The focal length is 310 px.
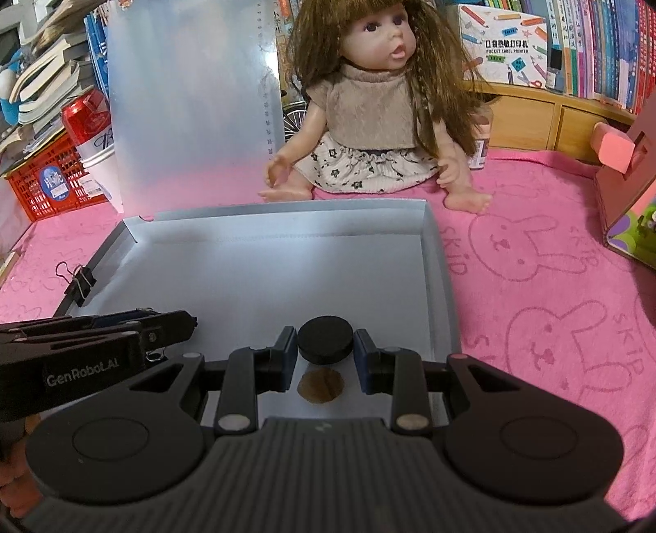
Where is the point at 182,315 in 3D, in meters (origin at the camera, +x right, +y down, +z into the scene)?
(-0.087, 0.033, 0.172)

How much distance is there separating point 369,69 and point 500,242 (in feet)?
0.607

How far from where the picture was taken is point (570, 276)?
0.185 meters

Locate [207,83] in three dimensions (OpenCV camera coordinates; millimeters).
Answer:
(-130, -198, 279)

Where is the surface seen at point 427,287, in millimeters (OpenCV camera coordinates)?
(69, 17, 197)

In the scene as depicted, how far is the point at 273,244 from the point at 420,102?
7.11 inches

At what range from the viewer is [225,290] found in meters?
0.221

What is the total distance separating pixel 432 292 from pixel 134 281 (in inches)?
9.89

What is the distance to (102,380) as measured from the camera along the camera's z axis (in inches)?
3.38

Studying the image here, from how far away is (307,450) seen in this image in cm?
4.8

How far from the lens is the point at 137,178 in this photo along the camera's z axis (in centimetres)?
31.6

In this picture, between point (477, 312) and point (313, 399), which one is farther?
point (477, 312)

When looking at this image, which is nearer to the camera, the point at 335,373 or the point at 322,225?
the point at 335,373

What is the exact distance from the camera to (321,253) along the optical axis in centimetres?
23.4

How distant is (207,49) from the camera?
26.3 centimetres

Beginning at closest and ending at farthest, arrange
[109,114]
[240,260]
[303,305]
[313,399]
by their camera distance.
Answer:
[313,399] < [303,305] < [240,260] < [109,114]

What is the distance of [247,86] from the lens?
11.00 inches

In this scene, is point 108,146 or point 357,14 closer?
point 357,14

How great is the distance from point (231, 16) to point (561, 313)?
417 millimetres

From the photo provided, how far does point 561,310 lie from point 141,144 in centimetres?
44.9

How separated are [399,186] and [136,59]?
35.3 cm

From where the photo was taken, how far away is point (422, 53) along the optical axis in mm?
212

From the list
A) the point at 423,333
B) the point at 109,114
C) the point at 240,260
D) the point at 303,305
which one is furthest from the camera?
the point at 109,114
